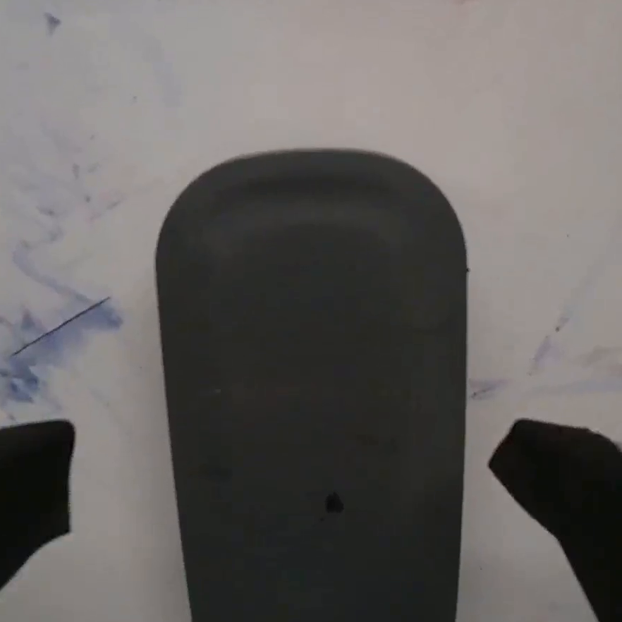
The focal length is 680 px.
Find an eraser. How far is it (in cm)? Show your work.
Pixel: (309, 424)
Endpoints: (169, 430), (464, 419)
Span in pixels = sqrt((464 - 169)^2 + (430 - 419)^2) = 295 px
Physical span: about 5.9 cm
Distance = focal length * physical span / span in pixels = 680 * 5.9 / 295 = 13.6 cm
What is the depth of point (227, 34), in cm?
13.9
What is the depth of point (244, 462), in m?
0.14
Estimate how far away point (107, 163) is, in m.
0.15
